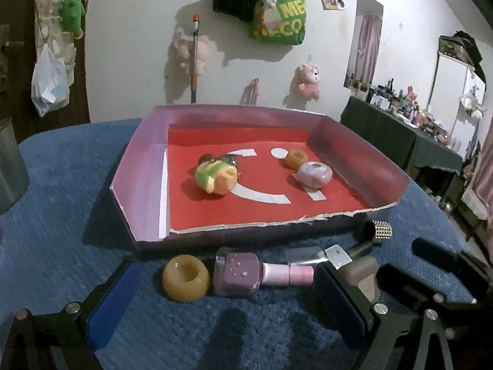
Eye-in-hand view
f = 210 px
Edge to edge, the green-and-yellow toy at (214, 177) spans 4.6 cm.
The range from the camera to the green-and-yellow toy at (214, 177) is 22.0 cm.
